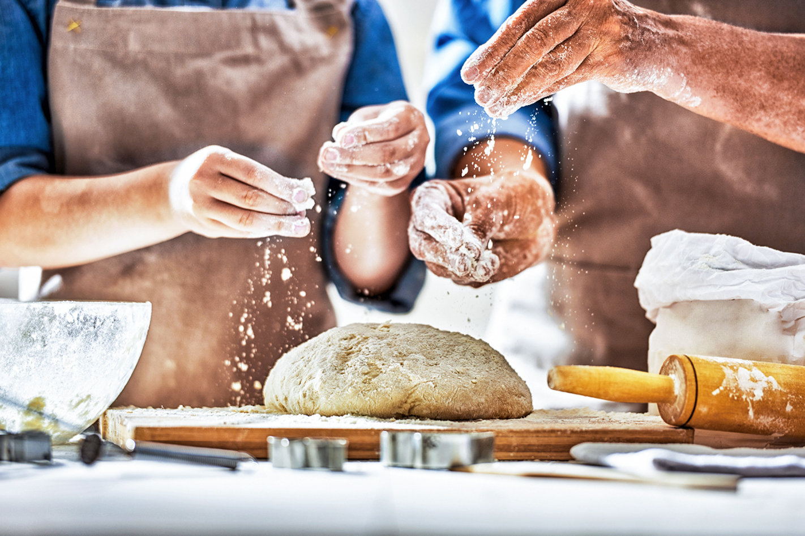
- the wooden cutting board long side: 17 inches
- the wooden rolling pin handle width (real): 1 inch
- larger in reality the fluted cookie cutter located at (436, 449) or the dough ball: The dough ball
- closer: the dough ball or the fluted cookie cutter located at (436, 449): The fluted cookie cutter
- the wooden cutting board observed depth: 27 inches
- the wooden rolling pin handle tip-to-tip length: 4 inches
